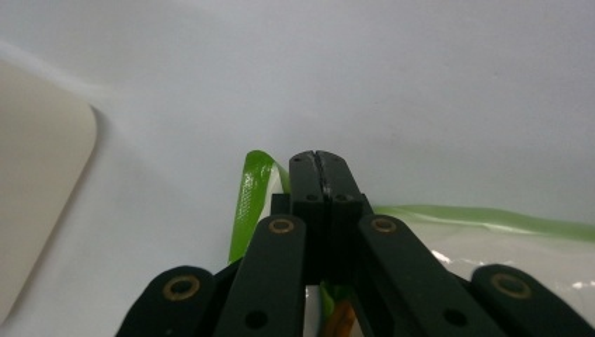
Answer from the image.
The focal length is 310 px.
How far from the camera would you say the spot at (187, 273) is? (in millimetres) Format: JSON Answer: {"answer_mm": 61}
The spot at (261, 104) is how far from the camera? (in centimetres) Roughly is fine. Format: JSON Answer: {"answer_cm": 14}
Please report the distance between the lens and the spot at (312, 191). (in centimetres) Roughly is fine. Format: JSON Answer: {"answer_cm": 8}
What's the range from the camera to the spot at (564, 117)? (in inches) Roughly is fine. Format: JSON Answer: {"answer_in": 4}
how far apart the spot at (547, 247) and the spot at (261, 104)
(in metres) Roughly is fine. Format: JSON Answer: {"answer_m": 0.12}
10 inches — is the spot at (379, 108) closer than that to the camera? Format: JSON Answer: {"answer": true}
